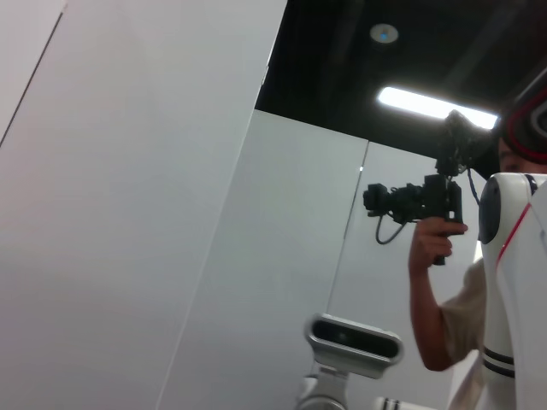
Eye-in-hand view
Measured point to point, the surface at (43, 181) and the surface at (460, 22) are 3.23 m apart.
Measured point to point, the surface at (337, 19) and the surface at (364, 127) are 0.87 m apart.
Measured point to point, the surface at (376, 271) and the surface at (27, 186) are 1.00 m apart.
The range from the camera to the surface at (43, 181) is 0.94 m.
